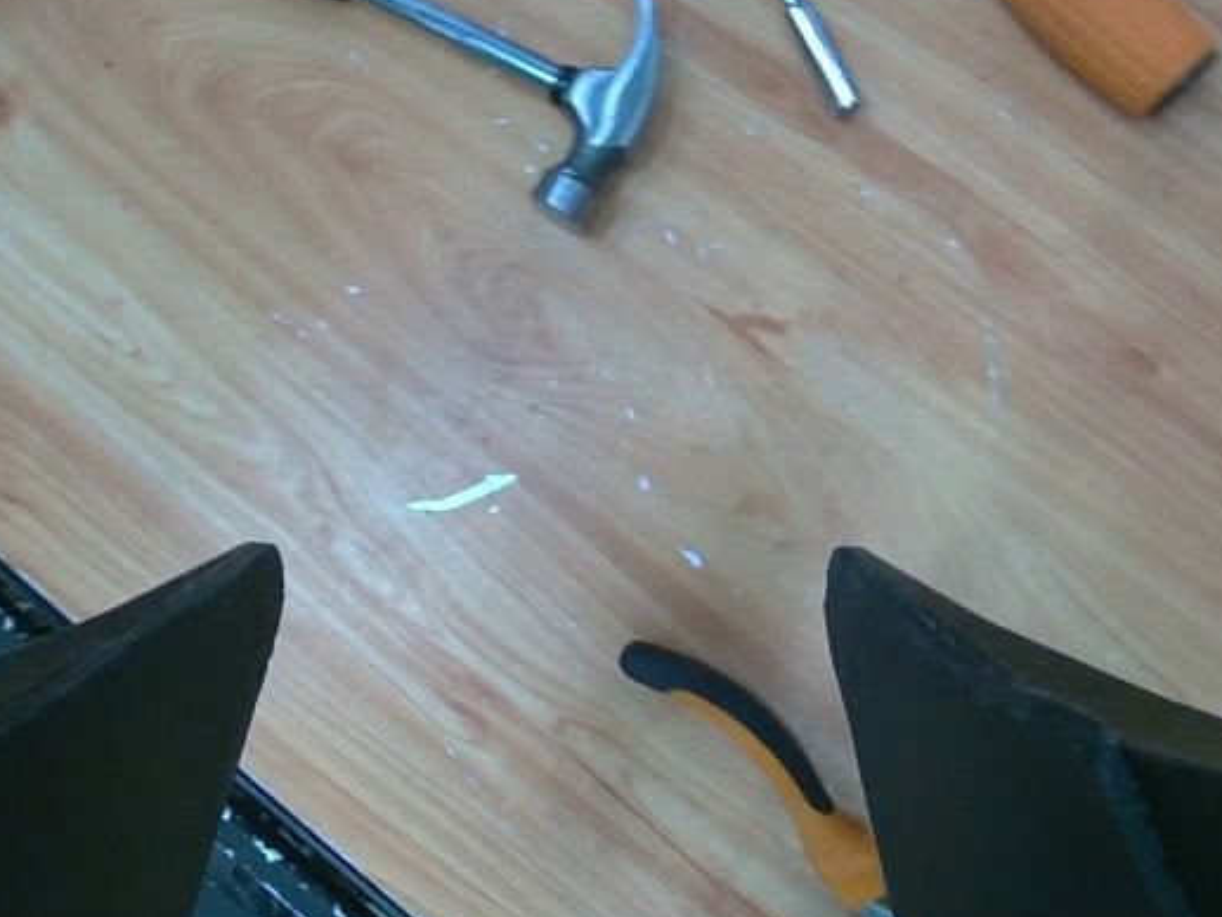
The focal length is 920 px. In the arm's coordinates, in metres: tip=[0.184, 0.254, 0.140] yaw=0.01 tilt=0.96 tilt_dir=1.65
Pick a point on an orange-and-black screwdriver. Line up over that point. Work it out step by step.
Orange-and-black screwdriver: pixel (1107, 20)
Going straight down, the gripper lands at: (610, 554)
Error right in the image ≈ 0.136 m
Error up in the image ≈ 0.144 m
Image right, in the arm's axes = (cos(yaw), sin(yaw)) = (cos(0.01), sin(0.01)) = (1.000, 0.010)
Image up, in the arm's axes = (-sin(yaw), cos(yaw)) = (-0.010, 1.000)
Move = error right × image right + error up × image up = 0.136 × (1.000, 0.010) + 0.144 × (-0.010, 1.000) = (0.135, 0.145) m
Goal = tip + move = (0.184, 0.254) + (0.135, 0.145) = (0.319, 0.399) m
Length of the move = √(0.135² + 0.145²) = 0.198 m
Already lined up (within 0.02 m)? 0.198 ≥ 0.02, so no
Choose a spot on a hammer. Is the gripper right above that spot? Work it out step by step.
Hammer: pixel (608, 102)
Going straight down, the gripper lands at: (610, 554)
Error right in the image ≈ 0.001 m
Error up in the image ≈ 0.130 m
Image right, in the arm's axes = (cos(yaw), sin(yaw)) = (cos(0.01), sin(0.01)) = (1.000, 0.010)
Image up, in the arm's axes = (-sin(yaw), cos(yaw)) = (-0.010, 1.000)
Move = error right × image right + error up × image up = 0.001 × (1.000, 0.010) + 0.130 × (-0.010, 1.000) = (0.000, 0.130) m
Goal = tip + move = (0.184, 0.254) + (0.000, 0.130) = (0.184, 0.384) m
Length of the move = √(0.000² + 0.130²) = 0.130 m
Lined up (within 0.02 m)? 0.130 ≥ 0.02, so no
